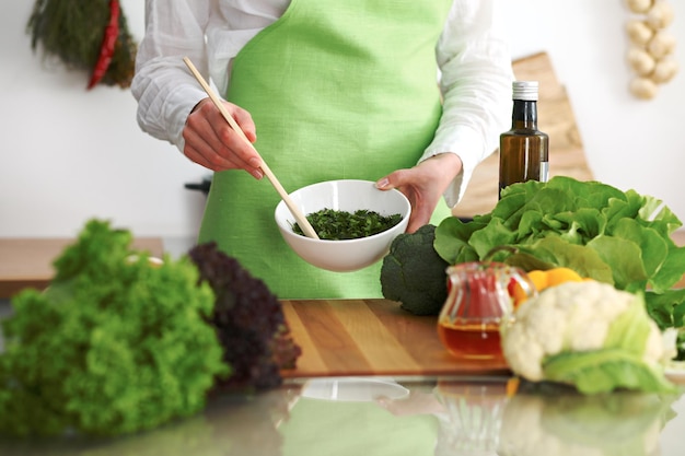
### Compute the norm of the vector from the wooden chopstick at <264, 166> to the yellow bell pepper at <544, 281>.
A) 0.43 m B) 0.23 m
A)

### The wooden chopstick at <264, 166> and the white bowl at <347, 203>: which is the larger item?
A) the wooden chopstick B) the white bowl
A)

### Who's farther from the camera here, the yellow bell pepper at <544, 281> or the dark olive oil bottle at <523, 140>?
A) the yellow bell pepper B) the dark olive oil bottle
B)

